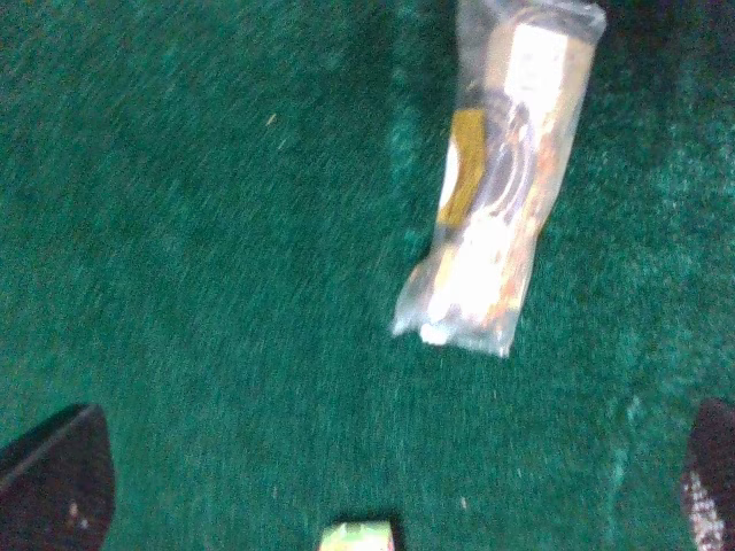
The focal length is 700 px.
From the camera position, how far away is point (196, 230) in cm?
28.0

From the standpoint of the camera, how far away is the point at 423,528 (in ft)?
0.958

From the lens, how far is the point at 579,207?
0.271 m

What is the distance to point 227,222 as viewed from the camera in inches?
10.97

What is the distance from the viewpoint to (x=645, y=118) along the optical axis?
264 mm

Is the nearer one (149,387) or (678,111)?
(678,111)

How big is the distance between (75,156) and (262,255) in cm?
8.3

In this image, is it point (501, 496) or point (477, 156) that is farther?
point (501, 496)

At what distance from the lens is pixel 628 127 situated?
0.265 m

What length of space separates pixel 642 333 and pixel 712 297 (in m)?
0.029

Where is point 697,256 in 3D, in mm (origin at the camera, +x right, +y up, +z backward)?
(127, 6, -271)

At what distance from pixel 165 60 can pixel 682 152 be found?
0.655ft

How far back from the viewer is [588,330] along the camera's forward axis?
278mm

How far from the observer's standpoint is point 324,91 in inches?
10.58

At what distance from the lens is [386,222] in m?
0.275

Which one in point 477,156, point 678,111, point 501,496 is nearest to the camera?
point 477,156

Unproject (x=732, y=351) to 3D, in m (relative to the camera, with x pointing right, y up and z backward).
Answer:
(0.143, -0.031, -0.275)

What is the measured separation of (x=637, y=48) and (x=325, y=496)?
0.214m

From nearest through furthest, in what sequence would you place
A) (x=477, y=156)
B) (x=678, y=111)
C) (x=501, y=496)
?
(x=477, y=156), (x=678, y=111), (x=501, y=496)

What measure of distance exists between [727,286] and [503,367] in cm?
9.1

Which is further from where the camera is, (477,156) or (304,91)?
(304,91)

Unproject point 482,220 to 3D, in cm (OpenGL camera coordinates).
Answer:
(4.0, 1.7, -23.9)

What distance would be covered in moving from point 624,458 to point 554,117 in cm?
14.1
